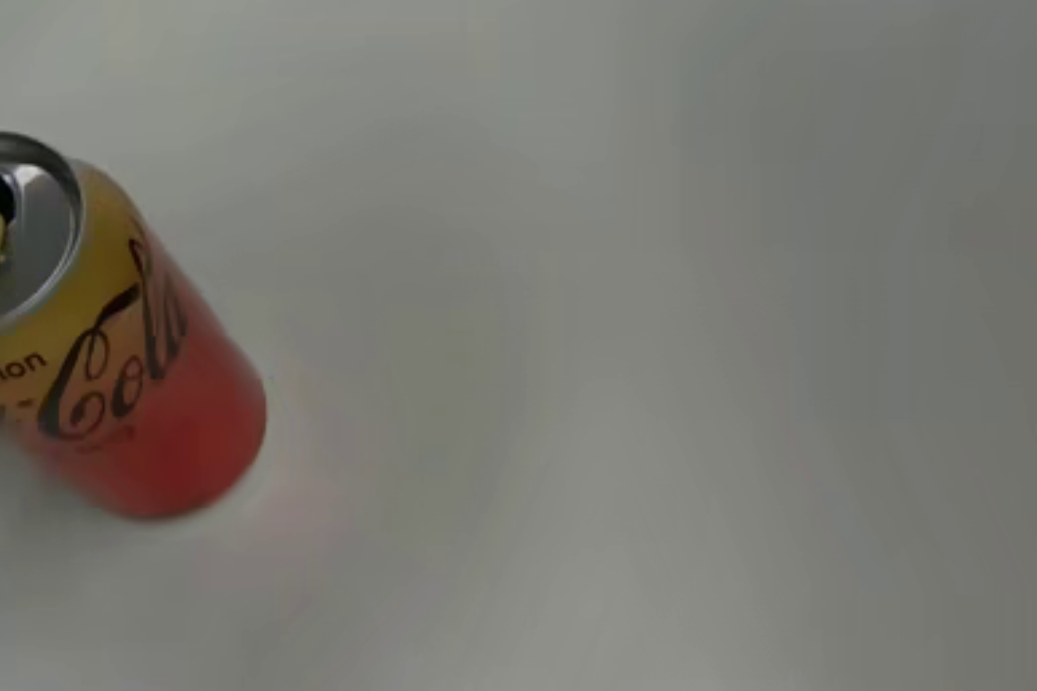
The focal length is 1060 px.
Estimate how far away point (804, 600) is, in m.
0.319
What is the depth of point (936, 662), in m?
0.312
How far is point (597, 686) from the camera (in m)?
0.311
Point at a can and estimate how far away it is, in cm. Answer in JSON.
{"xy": [44, 299], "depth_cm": 22.8}
